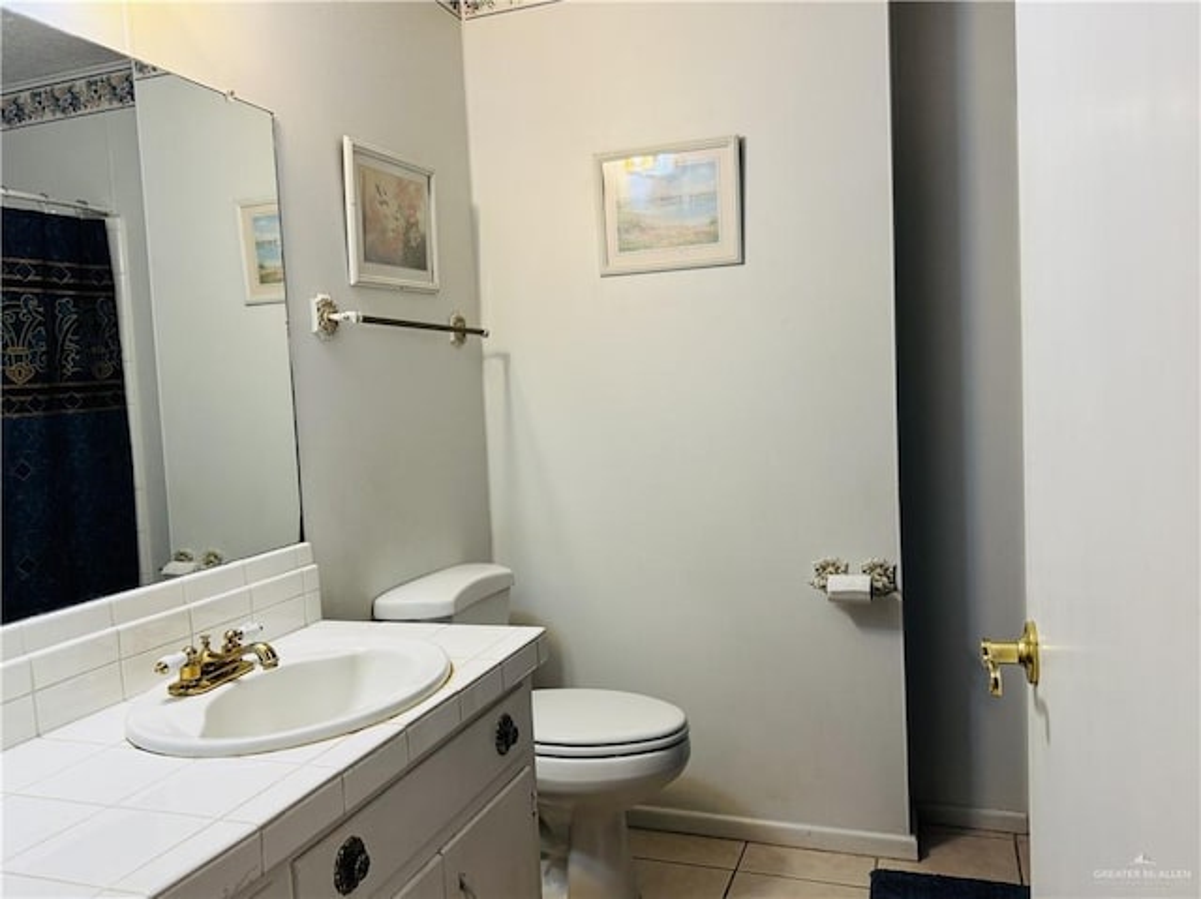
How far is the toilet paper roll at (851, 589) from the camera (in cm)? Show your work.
Edges: (825, 588), (872, 588)
Physical size ~ 11.6 cm
Apparent size = 872 - 825 = 47 px
Focal length ~ 880 px
Depth = focal length * physical size / apparent size = 880 * 11.6 / 47 = 217.2 cm
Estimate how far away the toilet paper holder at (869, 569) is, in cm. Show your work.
Edges: (811, 576), (896, 579)
Physical size ~ 21.6 cm
Apparent size = sqrt((896 - 811)**2 + (579 - 576)**2) = 85 px
Depth = focal length * physical size / apparent size = 880 * 21.6 / 85 = 223.6 cm
